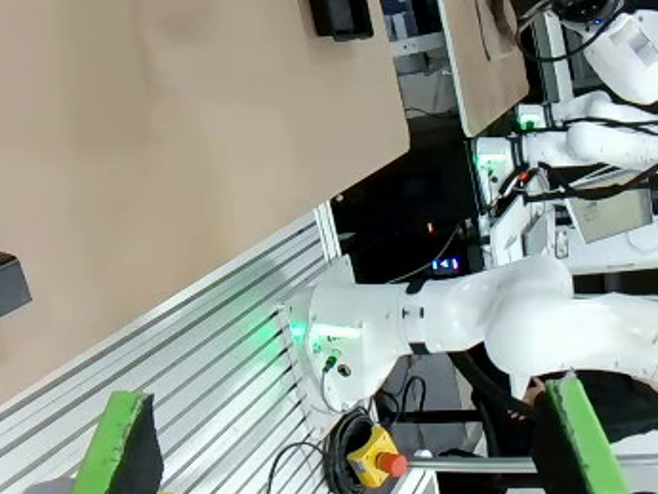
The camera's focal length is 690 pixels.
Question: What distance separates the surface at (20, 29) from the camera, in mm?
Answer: Approx. 456 mm.

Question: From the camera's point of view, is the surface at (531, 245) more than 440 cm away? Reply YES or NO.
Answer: NO.

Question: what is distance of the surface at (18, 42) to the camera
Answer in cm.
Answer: Approx. 45.6 cm.

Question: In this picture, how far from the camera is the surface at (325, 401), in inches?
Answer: Approx. 41.5 in.

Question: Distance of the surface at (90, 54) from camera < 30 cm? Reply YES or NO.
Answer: NO.

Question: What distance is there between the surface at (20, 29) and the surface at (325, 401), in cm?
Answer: Approx. 75.0 cm.

